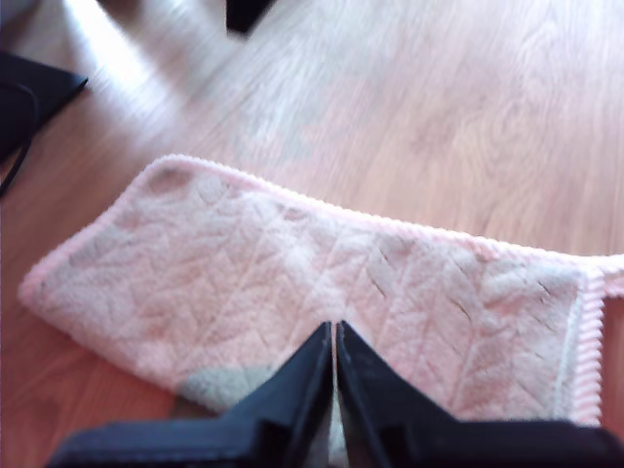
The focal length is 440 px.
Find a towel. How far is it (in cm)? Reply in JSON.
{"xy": [202, 278], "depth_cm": 24.7}
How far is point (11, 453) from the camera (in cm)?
21.8
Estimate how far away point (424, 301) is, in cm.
22.8
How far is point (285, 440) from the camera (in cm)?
6.8
